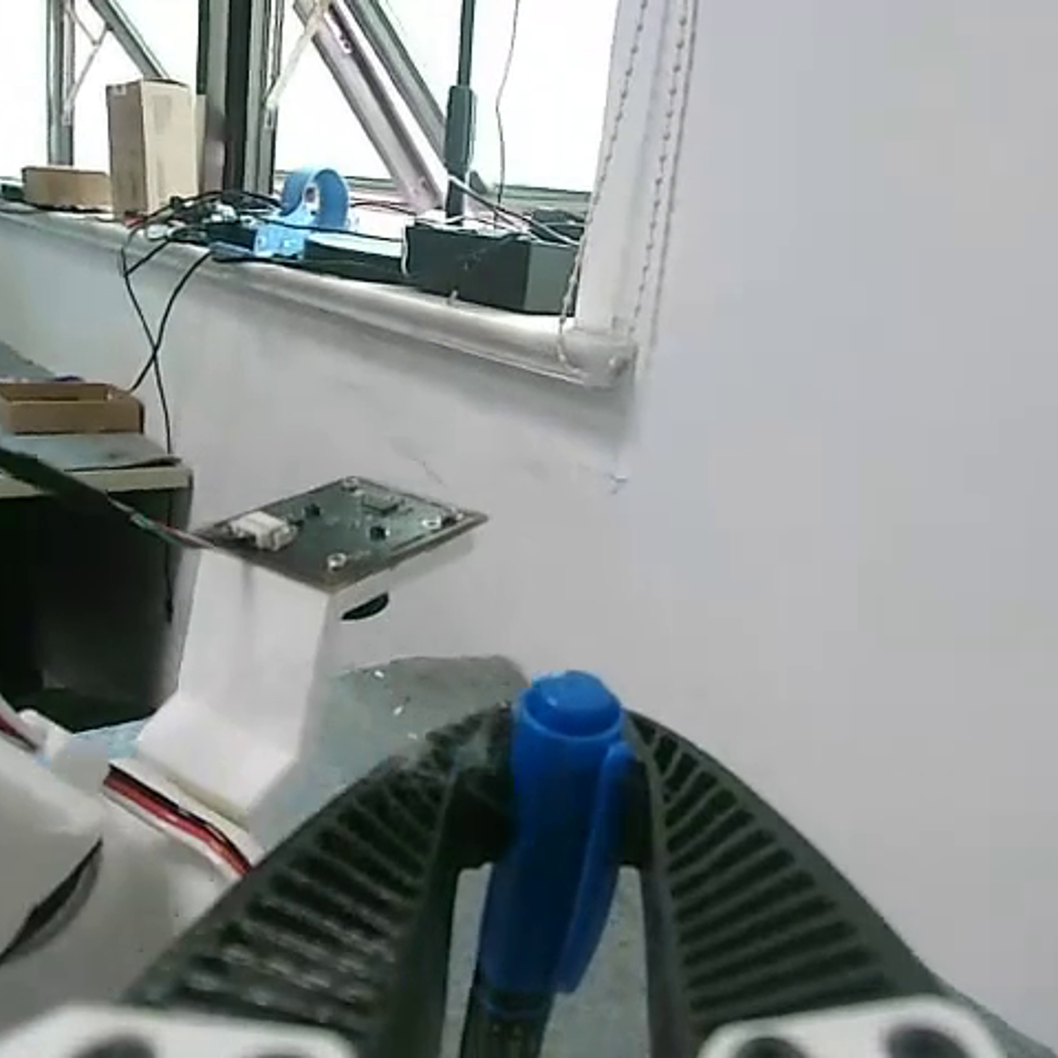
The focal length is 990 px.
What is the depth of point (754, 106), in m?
0.602
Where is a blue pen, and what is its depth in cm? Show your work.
Pixel: (560, 818)
Opposite edges: (499, 861), (615, 880)
Apparent size = sqrt((615 - 499)^2 + (880 - 861)^2) = 118 px
True size ≈ 1.4 cm
Distance from the camera = focal length * true size / apparent size = 990 * 1.4 / 118 = 11.7 cm
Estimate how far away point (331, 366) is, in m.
1.001
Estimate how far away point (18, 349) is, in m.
1.907
